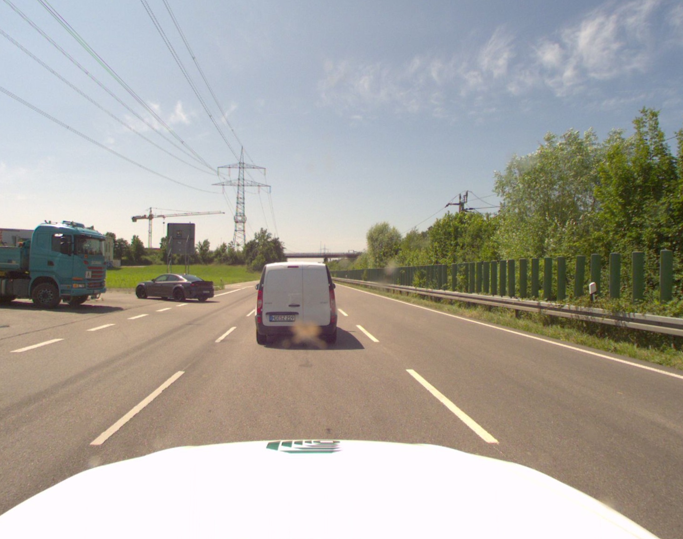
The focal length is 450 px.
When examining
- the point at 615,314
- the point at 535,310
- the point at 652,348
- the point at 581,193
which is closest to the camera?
the point at 652,348

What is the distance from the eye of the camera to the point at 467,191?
149 ft

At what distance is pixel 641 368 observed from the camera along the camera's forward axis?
7.46 metres

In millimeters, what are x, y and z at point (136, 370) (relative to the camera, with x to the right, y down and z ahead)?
(-3185, 1550, 6701)

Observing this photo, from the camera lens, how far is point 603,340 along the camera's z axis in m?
9.99

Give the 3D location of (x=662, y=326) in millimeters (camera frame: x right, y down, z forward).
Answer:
(5690, 1005, 8729)

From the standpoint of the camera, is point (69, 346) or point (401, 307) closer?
point (69, 346)

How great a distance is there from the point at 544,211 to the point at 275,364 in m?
13.8

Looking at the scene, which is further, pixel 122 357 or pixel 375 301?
pixel 375 301

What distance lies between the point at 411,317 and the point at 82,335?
9953 mm

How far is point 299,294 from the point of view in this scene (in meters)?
9.18

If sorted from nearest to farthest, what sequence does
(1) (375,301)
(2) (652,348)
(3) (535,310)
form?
(2) (652,348)
(3) (535,310)
(1) (375,301)

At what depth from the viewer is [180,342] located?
9.62 metres

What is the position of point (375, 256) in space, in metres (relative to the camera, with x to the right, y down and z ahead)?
(3.67, -1.44, 52.32)

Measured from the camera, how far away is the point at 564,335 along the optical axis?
11.0m

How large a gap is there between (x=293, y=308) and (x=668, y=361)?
6.50m

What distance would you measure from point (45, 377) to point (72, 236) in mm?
12675

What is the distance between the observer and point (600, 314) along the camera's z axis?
411 inches

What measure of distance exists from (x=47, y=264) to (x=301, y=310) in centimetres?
1322

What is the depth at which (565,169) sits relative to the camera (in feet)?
61.7

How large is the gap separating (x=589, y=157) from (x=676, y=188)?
21.2 ft

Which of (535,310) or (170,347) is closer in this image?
(170,347)

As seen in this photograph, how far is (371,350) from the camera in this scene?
350 inches
